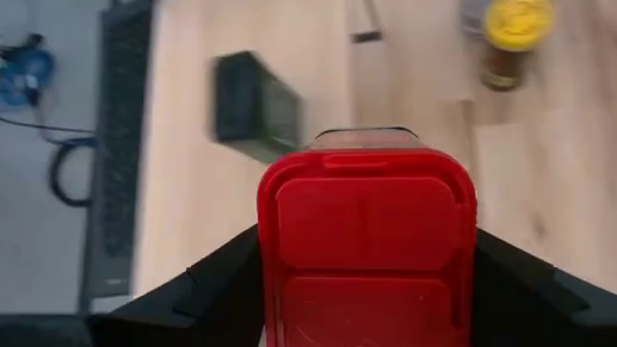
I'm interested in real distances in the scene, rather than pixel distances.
The distance separating pixel x=75, y=26 and pixel x=228, y=224 is roughly 1811 mm.
In the depth comparison of pixel x=75, y=26 and pixel x=408, y=220, the closer one is pixel x=408, y=220.
Of pixel x=476, y=253 and pixel x=228, y=224, the one in front from the camera's view is pixel x=476, y=253.
